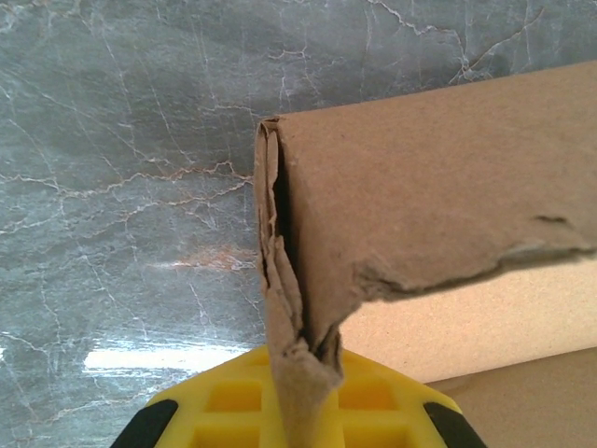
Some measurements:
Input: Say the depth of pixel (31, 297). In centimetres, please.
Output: 12.1 centimetres.
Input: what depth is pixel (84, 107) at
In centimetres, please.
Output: 11.1 centimetres.
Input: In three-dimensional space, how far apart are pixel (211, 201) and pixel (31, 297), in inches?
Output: 2.7 inches.
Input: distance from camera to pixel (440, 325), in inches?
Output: 6.3 inches.
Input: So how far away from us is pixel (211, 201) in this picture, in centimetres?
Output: 13.3 centimetres.
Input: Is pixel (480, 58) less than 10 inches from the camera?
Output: Yes.
